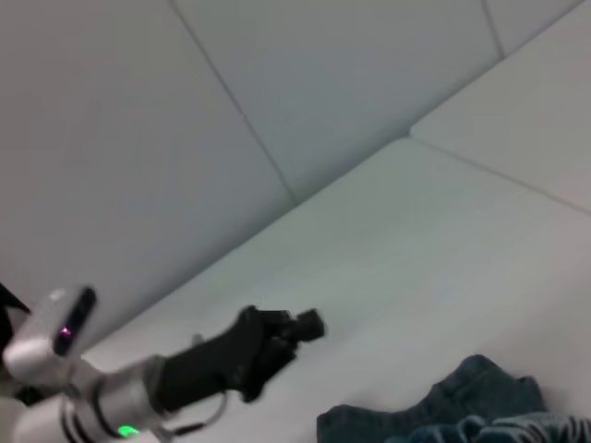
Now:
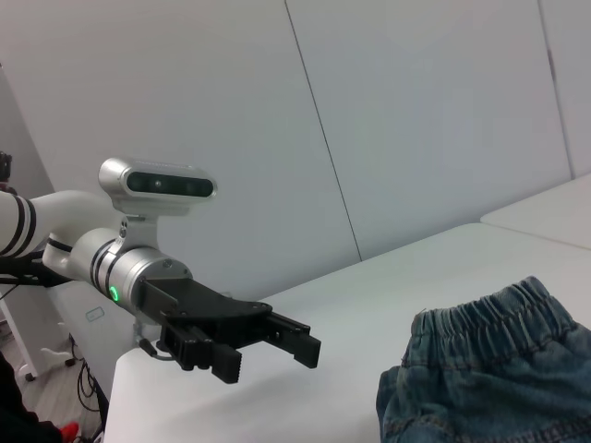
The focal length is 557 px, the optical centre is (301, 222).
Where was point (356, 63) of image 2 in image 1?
out of view
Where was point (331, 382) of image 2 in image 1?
[279, 403]
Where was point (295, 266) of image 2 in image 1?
[228, 224]
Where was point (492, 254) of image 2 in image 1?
[423, 193]
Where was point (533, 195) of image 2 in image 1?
[461, 86]
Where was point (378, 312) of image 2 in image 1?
[316, 291]
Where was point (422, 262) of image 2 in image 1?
[354, 206]
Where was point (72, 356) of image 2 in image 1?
hidden
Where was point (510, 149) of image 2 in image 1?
[431, 45]
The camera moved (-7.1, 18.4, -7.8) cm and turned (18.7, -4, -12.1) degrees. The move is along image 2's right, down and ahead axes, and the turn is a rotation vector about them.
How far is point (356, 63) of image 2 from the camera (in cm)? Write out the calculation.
Match in image 1: out of view, so can't triangulate
Depth by eye: about 83.6 cm
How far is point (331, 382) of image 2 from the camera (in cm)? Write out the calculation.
Match in image 1: (279, 403)
Lens distortion: small
Without the rotation = (279, 403) rotated by (-18.7, 4, 12.1) degrees = (252, 628)
Parallax in y = 628 - 382 = 246 px
Pixels from centre = 628 - 222 = 406 px
Depth = (focal length * move down - pixels from centre * move ahead) / parallax = (557 * 18.4 - 406 * (-7.8)) / 246 = (10248.8 - (-3166.8)) / 246 = 13415.6 / 246 = 54.5 cm
